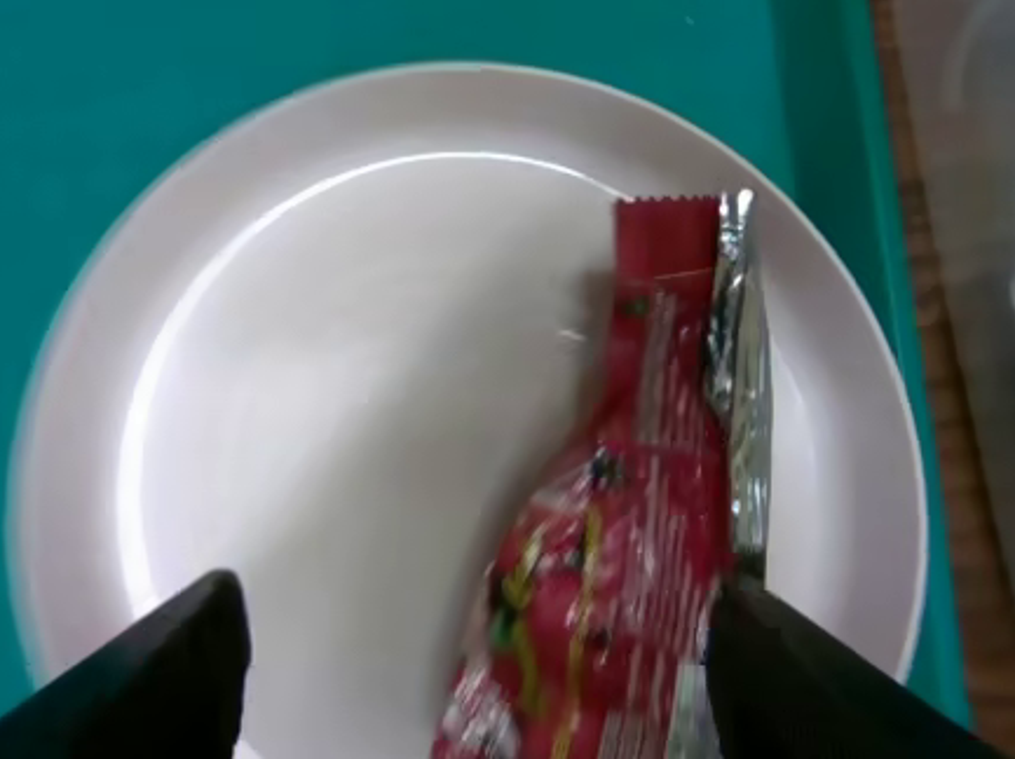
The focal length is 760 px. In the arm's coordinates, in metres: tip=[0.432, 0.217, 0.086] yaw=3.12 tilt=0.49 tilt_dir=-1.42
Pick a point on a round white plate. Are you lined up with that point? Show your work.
Round white plate: at (343, 387)
Where the gripper would land: (505, 505)
Error right in the picture ≈ -0.039 m
Error up in the picture ≈ 0.027 m
Picture right, in the arm's axes = (cos(yaw), sin(yaw)) = (cos(3.12), sin(3.12)) = (-1.000, 0.022)
Picture up, in the arm's axes = (-sin(yaw), cos(yaw)) = (-0.022, -1.000)
Move = error right × picture right + error up × picture up = -0.039 × (-1.000, 0.022) + 0.027 × (-0.022, -1.000) = (0.038, -0.028) m
New position = tip + move = (0.432, 0.217) + (0.038, -0.028) = (0.470, 0.189) m
Length of the move = √(0.038² + (-0.028)²) = 0.047 m
Lined up (within 0.02 m)? 0.047 ≥ 0.02, so no
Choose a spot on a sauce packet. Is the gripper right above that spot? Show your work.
Sauce packet: at (634, 504)
Where the gripper would land: (505, 505)
Error right in the picture ≈ 0.026 m
Error up in the picture ≈ 0.005 m
Picture right, in the arm's axes = (cos(yaw), sin(yaw)) = (cos(3.12), sin(3.12)) = (-1.000, 0.022)
Picture up, in the arm's axes = (-sin(yaw), cos(yaw)) = (-0.022, -1.000)
Move = error right × picture right + error up × picture up = 0.026 × (-1.000, 0.022) + 0.005 × (-0.022, -1.000) = (-0.026, -0.004) m
New position = tip + move = (0.432, 0.217) + (-0.026, -0.004) = (0.406, 0.213) m
Length of the move = √((-0.026)² + (-0.004)²) = 0.026 m
Lined up (within 0.02 m)? 0.026 ≥ 0.02, so no
